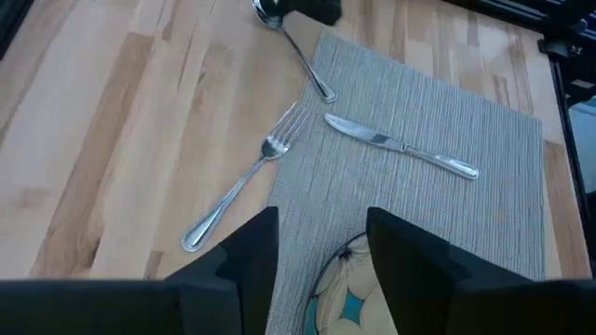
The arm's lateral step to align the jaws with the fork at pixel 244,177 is 71 millimeters left.
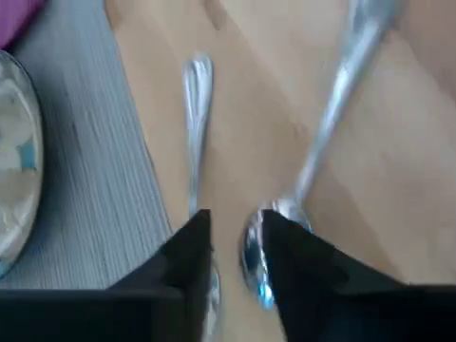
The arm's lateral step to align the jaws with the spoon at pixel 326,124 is 50 millimeters right.
